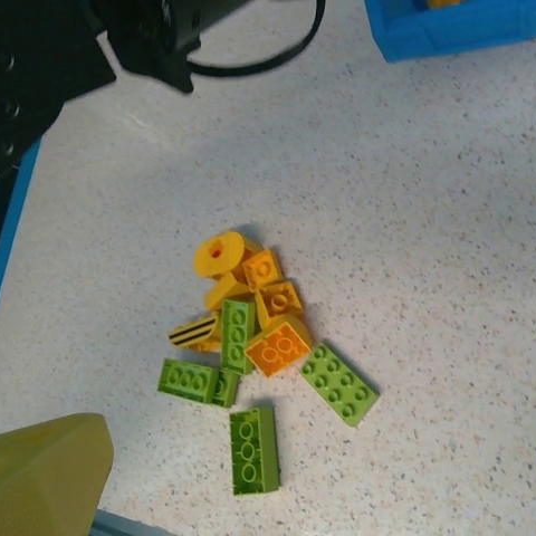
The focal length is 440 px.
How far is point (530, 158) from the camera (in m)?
0.32
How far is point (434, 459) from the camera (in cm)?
29.5
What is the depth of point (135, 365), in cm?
47.4
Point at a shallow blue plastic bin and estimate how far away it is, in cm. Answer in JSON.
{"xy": [410, 30], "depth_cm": 33.9}
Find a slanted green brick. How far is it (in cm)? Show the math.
Location: (239, 313)
Endpoints: (236, 373), (239, 300)
Span in the image = √((239 - 236)² + (373 - 300)²) = 73 px
Actual span ≈ 6.5 cm
Depth = focal length × actual span / span in the image = 440 × 6.5 / 73 = 39.2 cm
